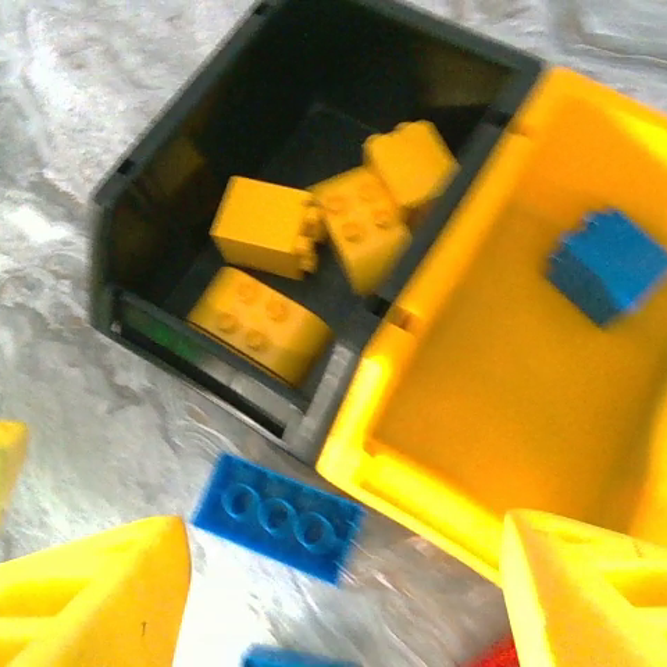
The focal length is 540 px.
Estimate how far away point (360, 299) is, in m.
0.266
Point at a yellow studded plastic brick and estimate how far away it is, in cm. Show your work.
Position in the image: (370, 236)
Edges: (332, 243), (400, 214)
Span in the image = √((400 - 332)² + (243 - 214)²) = 74 px
Real span ≈ 3.4 cm
Distance = focal length · real span / span in the image = 540 · 3.4 / 74 = 24.8 cm
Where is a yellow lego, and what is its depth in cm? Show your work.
Position in the image: (241, 311)
Edges: (206, 290), (317, 358)
Span in the image = √((317 - 206)² + (358 - 290)²) = 130 px
Real span ≈ 6.1 cm
Distance = focal length · real span / span in the image = 540 · 6.1 / 130 = 25.3 cm
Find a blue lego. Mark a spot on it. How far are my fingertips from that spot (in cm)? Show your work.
Where the fingertips would meet: at (345, 539), depth ≈ 9.3 cm
Blue lego: at (296, 524), depth ≈ 21.8 cm
Forward = object depth - fingertip depth = 21.8 - 9.3 = 12.5 cm
Right of the fingertips ≈ -1.8 cm
Down from the fingertips ≈ 4.1 cm
Distance = √(forward² + right² + down²) = √(12.5² + (-1.8)² + 4.1²) = 13.3 cm
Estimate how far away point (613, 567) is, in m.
0.070
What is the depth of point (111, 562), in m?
0.073
